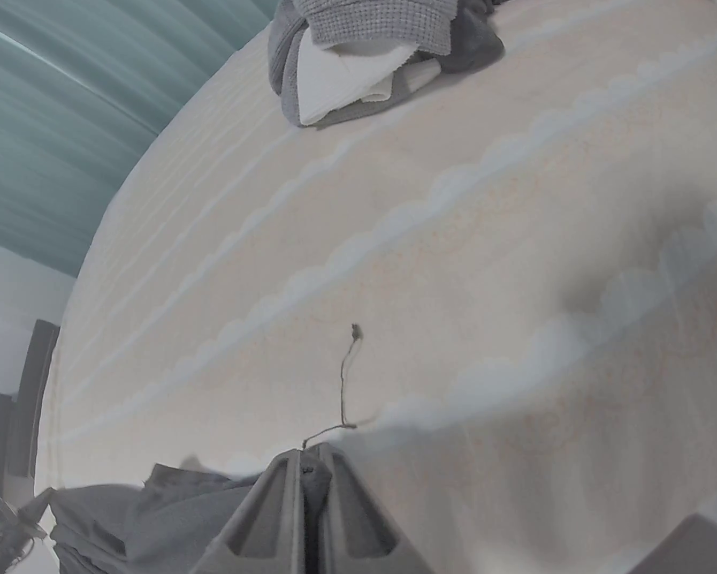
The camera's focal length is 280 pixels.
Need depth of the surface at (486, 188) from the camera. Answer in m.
0.113
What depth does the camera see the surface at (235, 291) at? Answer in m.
0.165
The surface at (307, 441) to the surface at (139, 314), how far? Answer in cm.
26.0
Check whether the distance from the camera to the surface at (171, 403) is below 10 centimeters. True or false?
false
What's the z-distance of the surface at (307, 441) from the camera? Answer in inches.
4.1
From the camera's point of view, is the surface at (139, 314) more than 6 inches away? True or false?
true
